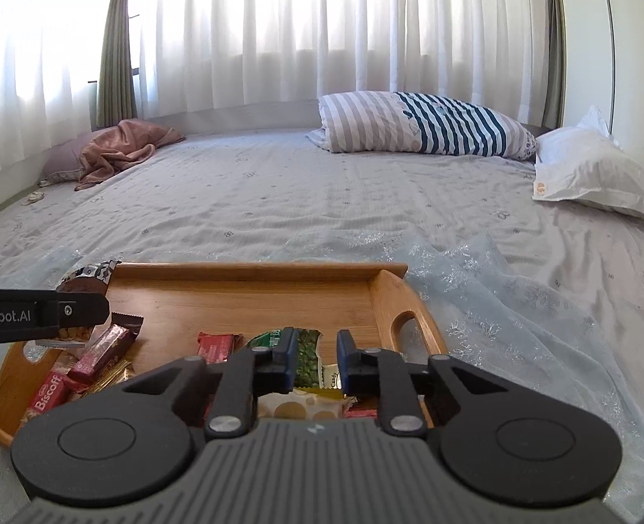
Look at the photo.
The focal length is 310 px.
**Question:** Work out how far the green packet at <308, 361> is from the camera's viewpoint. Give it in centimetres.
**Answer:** 20.7 cm

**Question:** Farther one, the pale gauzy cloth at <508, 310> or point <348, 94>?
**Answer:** point <348, 94>

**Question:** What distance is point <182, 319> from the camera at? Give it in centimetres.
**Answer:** 26.6 cm

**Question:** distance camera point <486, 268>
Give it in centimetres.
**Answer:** 29.4 cm

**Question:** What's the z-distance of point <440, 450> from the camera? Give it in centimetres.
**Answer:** 4.8 cm

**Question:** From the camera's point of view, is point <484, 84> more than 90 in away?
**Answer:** no

